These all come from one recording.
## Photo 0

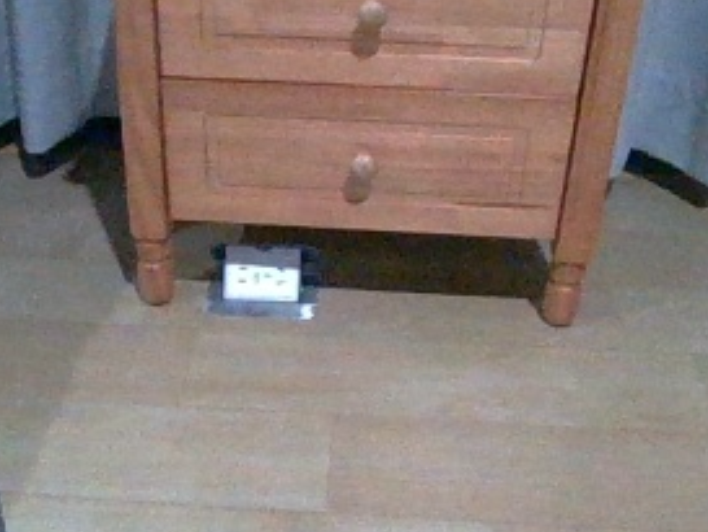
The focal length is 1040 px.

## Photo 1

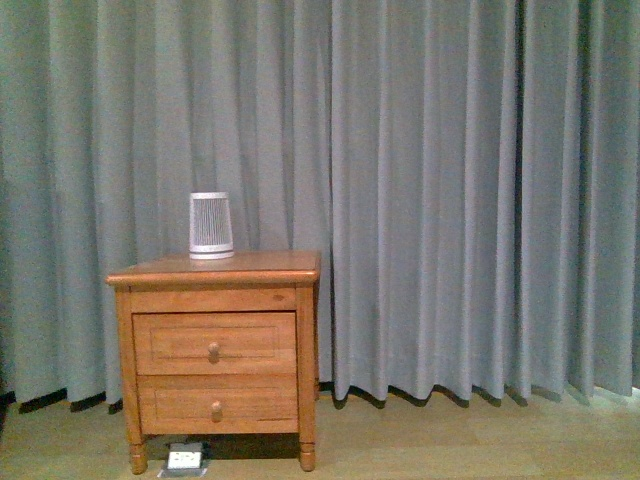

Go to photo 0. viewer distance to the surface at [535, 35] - 0.904 m
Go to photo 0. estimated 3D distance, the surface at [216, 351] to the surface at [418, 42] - 0.356 m
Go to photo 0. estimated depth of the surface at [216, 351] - 1.022 m
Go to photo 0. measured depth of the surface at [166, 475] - 0.856 m
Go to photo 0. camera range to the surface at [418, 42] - 0.911 m
